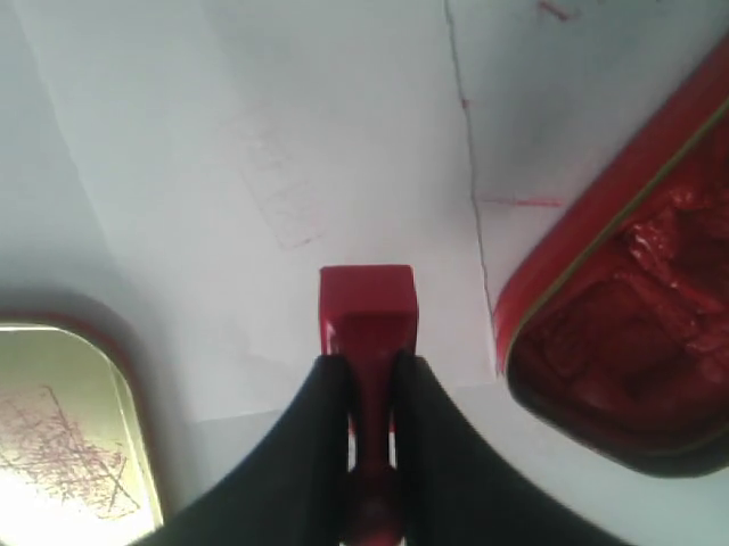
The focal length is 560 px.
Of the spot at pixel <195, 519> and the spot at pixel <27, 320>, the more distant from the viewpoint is the spot at pixel <27, 320>.
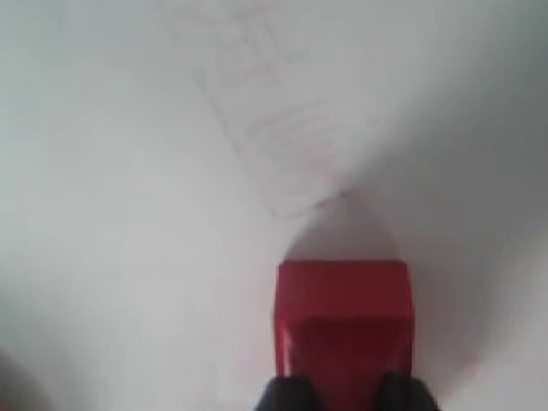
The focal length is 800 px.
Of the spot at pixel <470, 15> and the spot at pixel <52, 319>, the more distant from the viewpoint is the spot at pixel <52, 319>.
